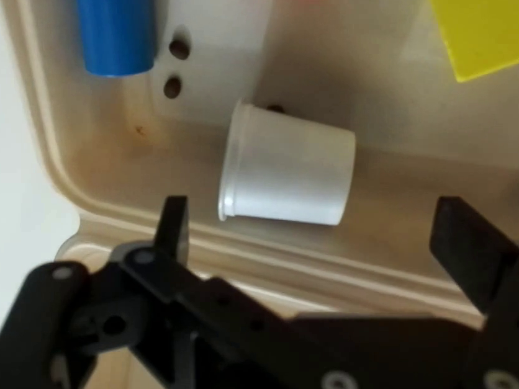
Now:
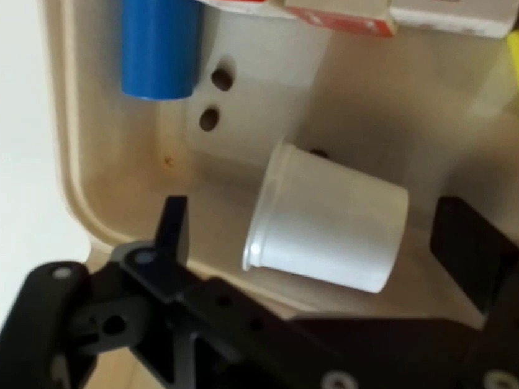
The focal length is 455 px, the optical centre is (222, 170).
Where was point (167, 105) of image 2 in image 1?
[132, 79]
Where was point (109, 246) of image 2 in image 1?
[97, 216]
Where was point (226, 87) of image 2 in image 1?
[184, 56]
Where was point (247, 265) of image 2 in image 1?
[223, 216]
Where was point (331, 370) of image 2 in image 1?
on the gripper
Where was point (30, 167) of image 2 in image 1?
[7, 151]
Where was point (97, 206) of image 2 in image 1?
[80, 181]
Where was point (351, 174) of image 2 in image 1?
[303, 125]
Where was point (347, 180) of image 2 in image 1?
[300, 131]
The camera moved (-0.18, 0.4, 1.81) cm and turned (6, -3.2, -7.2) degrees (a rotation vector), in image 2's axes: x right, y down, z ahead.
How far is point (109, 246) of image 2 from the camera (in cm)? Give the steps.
In image 1: (97, 216)
Lens distortion: small
With the camera's turn undone = (97, 216) rotated by (-6, 3.2, 7.2) degrees = (115, 249)
Disparity in x = 115 - 109 = 6 px, too small to triangulate
Estimated depth ~ 19.3 cm
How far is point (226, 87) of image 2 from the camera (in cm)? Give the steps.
In image 1: (184, 56)
Lens distortion: small
With the camera's turn undone = (184, 56) rotated by (-6, 3.2, 7.2) degrees = (221, 103)
Disparity in y = 103 - 87 = 16 px
Pixels from centre = 103 - 170 = -67 px
Depth = (focal length * move down - pixels from centre * move ahead) / disparity = (455 * 0.4 - (-67) * 1.81) / 16 = (182 - (-121.27)) / 16 = 303.27 / 16 = 19.0 cm
